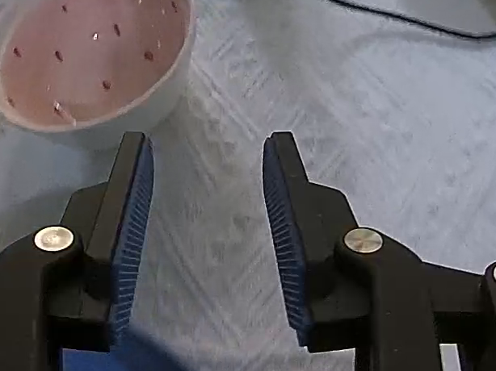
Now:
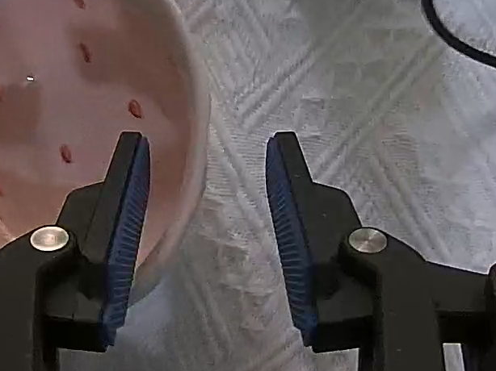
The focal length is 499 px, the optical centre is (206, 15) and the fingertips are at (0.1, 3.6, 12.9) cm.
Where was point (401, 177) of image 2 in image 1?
[306, 73]
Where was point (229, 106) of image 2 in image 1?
[202, 51]
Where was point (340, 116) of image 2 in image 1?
[265, 48]
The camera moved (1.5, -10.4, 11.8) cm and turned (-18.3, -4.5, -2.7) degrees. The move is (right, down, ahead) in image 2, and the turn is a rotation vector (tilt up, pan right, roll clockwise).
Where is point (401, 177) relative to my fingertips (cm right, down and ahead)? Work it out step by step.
Match in image 1: (306, 73)
Lens distortion: large, but it mostly cancels out here
With the camera's turn undone = (306, 73) rotated by (18.3, 4.5, 2.7) degrees = (350, -83)
Disparity in y = -83 - 177 = -260 px
Pixels from centre = -83 - 15 = -98 px
Depth = (focal length * move down - pixels from centre * move ahead) / disparity = (499 * (-10.4) - (-98) * 11.8) / (-260) = (-5189.6 - (-1156.4)) / (-260) = -4033.2 / (-260) = 15.5 cm
Right of the camera: about 6.7 cm
Down from the camera: about 5.5 cm
Offset = (right, down, depth) - fingertips = (6.7, 5.5, 15.5) - (0.1, 3.6, 12.9) = (6.6, 1.9, 2.6) cm
Between the fingers? no
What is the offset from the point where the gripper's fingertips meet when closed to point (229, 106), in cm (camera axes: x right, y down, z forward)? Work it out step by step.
Match in image 1: (202, 51)
Lens distortion: small
With the camera's turn undone = (202, 51) rotated by (18.3, 4.5, 2.7) degrees = (244, -110)
Disparity in y = -110 - 106 = -216 px
Pixels from centre = -110 - 15 = -125 px
Depth = (focal length * move down - pixels from centre * move ahead) / disparity = (499 * (-10.4) - (-125) * 11.8) / (-216) = (-5189.6 - (-1475)) / (-216) = -3714.6 / (-216) = 17.2 cm
Right of the camera = (x - centre x) * depth / focal length = (229 - 206) * 17.2 / 499 = 0.8 cm
Down from the camera = (y - centre y) * depth / focal length = (106 - 15) * 17.2 / 499 = 3.1 cm
Offset = (right, down, depth) - fingertips = (0.8, 3.1, 17.2) - (0.1, 3.6, 12.9) = (0.7, -0.5, 4.3) cm
Between the fingers? no
